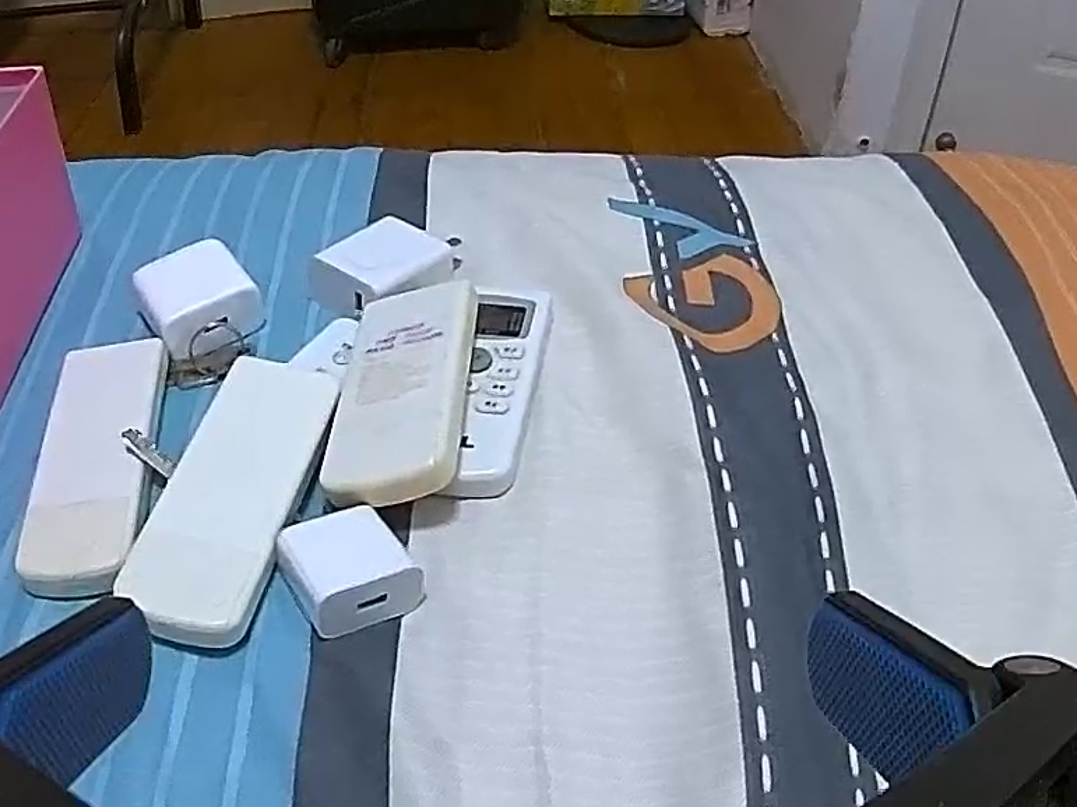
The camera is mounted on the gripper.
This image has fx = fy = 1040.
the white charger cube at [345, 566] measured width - 4 cm
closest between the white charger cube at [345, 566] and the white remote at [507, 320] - the white charger cube
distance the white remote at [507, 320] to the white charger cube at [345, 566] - 16 cm
